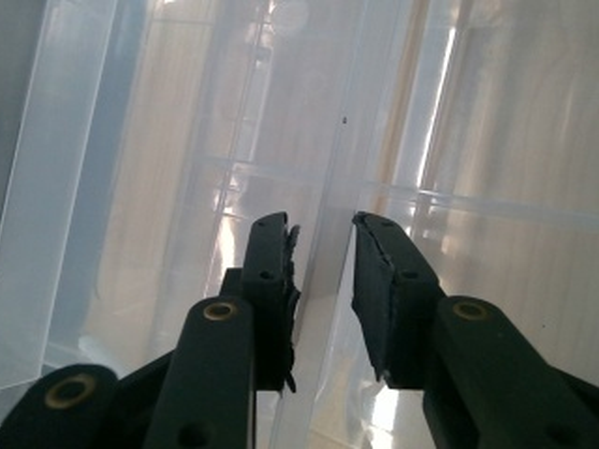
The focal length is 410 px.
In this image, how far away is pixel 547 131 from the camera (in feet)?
0.801

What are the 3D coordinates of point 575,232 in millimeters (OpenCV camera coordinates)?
(156, 5, 236)

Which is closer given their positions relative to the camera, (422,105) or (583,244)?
(583,244)

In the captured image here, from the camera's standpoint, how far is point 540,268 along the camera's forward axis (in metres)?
0.244

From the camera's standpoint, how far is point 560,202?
0.784ft

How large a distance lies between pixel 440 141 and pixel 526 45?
0.241 ft

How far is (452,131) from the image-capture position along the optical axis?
26.3 cm

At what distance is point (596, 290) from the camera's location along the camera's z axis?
23.3 cm

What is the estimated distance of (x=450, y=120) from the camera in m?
0.264

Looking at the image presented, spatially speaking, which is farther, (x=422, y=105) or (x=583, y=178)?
(x=422, y=105)

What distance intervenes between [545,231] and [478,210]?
3.8 centimetres

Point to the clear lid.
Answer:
[165, 169]

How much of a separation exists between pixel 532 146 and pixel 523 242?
0.057 meters

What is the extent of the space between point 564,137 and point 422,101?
0.275ft

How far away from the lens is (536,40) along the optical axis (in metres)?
0.249

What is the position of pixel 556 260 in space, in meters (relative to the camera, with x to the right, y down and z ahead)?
(0.148, 0.021, 0.240)

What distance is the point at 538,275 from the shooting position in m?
0.244
